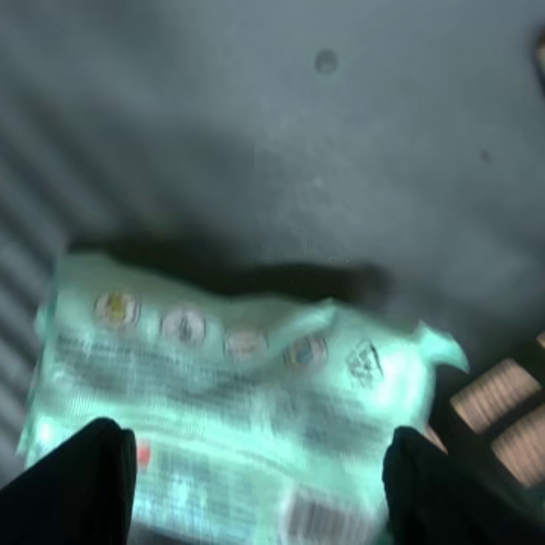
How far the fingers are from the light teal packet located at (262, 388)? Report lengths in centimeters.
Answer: Roughly 4.1 cm.
